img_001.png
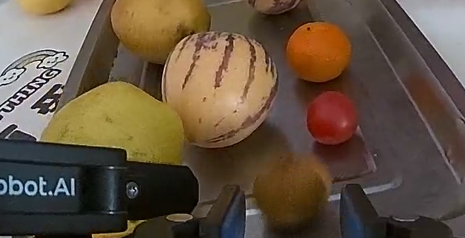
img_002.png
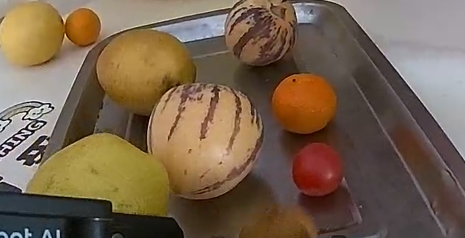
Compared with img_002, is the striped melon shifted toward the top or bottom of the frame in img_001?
Top
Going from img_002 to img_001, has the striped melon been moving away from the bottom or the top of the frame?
The bottom
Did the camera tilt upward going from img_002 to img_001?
No
